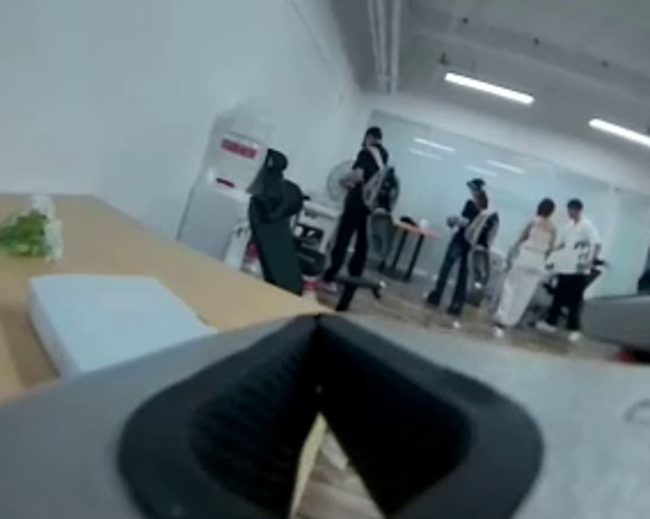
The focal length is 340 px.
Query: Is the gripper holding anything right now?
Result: No, nothing can be seen held between the black jaws.
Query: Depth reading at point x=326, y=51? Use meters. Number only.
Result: 2.83
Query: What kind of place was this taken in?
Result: It's an indoor room like an office or workshop, with white walls and ceiling strip lights.
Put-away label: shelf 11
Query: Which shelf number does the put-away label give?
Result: The label says shelf 11.
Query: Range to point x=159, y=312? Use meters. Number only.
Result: 0.54
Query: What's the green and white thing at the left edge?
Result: Looks like white flowers with green leaves
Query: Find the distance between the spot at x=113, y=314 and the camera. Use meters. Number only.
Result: 0.48
